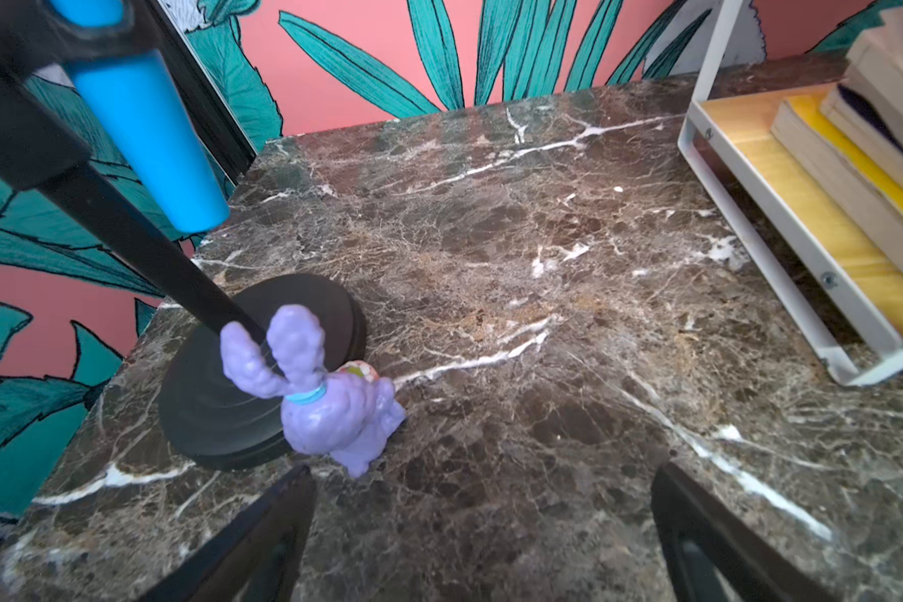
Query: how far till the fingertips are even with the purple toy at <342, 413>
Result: 1.5 inches
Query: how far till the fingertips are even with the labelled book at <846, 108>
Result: 5.6 inches
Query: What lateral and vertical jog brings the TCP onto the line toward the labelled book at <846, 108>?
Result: right by 8.0 inches and up by 3.3 inches
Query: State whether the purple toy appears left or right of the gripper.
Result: left
